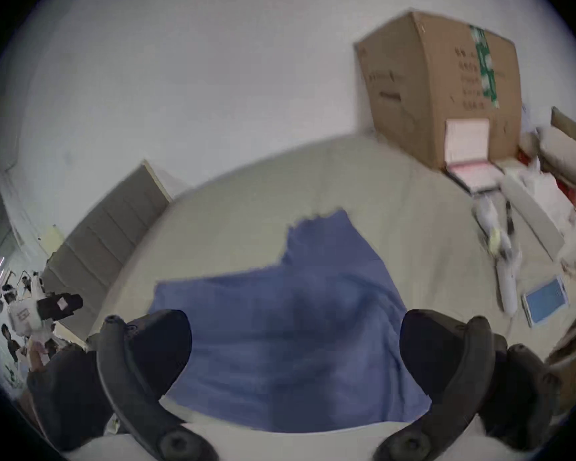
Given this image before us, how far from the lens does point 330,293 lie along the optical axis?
31.3cm

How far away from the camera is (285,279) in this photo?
1.248 feet

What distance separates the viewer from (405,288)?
28.1cm

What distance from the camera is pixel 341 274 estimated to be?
33.9cm

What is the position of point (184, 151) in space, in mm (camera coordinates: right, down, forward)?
(-688, -510, 1055)

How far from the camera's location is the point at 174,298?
45.1 centimetres

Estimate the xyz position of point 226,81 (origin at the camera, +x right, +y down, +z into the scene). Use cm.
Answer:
(-34.1, -80.2, 78.1)

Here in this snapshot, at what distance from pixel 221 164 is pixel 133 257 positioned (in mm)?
774

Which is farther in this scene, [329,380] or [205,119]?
[205,119]

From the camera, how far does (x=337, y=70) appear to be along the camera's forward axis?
72.8 cm

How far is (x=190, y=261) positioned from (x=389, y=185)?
2.168 ft

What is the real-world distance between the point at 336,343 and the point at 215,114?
1.176m

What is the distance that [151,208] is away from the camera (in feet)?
3.493

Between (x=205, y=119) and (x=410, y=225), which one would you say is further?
(x=205, y=119)

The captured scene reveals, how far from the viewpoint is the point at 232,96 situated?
839 millimetres

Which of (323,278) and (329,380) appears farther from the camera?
(323,278)

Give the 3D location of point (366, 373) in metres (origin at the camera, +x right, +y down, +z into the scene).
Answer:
(0.108, 0.203, 0.202)

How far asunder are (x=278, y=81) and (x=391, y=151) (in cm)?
68.0

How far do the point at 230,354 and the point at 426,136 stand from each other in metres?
0.777

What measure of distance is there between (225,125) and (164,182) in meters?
0.673

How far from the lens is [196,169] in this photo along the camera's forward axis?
1.146 m

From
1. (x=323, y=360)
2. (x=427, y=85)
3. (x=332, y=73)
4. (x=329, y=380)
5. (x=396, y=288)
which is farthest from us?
(x=332, y=73)

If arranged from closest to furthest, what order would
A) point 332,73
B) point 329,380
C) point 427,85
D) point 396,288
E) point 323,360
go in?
point 329,380 → point 323,360 → point 396,288 → point 427,85 → point 332,73
